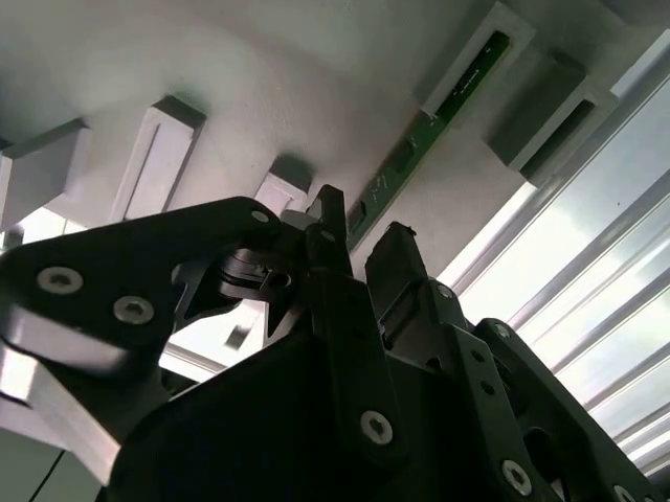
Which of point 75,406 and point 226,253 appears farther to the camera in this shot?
point 226,253

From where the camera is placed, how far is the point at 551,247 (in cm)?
18.9

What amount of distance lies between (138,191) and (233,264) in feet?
0.268

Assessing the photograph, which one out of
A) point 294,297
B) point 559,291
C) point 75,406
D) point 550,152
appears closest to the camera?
point 75,406

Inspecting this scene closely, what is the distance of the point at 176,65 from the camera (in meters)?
0.148

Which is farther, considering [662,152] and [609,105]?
[662,152]

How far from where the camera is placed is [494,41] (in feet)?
0.400

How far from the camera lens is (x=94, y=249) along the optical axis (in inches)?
3.03

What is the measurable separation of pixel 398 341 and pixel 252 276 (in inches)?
1.79

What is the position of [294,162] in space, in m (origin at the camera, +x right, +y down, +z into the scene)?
(-0.015, -0.034, 0.165)

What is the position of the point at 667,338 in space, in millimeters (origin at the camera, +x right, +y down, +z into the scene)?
(174, 47, 214)

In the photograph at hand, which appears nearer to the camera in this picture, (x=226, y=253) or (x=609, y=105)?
(x=226, y=253)

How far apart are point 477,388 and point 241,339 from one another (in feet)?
0.556

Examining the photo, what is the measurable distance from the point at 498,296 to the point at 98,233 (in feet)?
0.592

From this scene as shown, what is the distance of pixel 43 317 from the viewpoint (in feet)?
0.201

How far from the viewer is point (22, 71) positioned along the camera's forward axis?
15.2cm

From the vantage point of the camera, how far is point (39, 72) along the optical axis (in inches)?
5.97

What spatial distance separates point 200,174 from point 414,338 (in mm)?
110

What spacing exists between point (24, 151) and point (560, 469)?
17.7 centimetres

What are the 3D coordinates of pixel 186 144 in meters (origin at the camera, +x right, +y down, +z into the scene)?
(-0.055, -0.038, 0.154)

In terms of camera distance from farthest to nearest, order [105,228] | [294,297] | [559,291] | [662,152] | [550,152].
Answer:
1. [559,291]
2. [662,152]
3. [550,152]
4. [294,297]
5. [105,228]

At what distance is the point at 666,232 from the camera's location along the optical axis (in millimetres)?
183

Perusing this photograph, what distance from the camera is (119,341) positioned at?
6.4 cm
